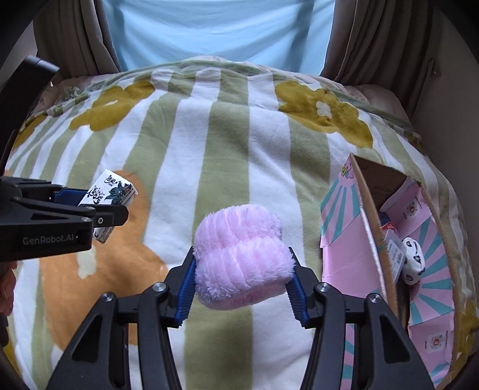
Suppose the fluffy pink cloth roll were placed in the tissue pack's spot. Would it appear larger in the camera image than it does now?
A. no B. yes
A.
If depth keying removed only the more distant of the tissue pack and the fluffy pink cloth roll, would the fluffy pink cloth roll stay in the picture?
A. yes B. no
A.
Using column numbers that increase to the right, is the column of the fluffy pink cloth roll the smaller number compared with the tissue pack?
A. yes B. no
B.
If a person has spotted the tissue pack, is looking rightward in the picture the right advice for finding the fluffy pink cloth roll?
A. no B. yes
B.
If you convert top-origin pixel y to y-up coordinates using y' = height - y, which has the larger y', the fluffy pink cloth roll or the tissue pack?
A. the fluffy pink cloth roll B. the tissue pack
B.
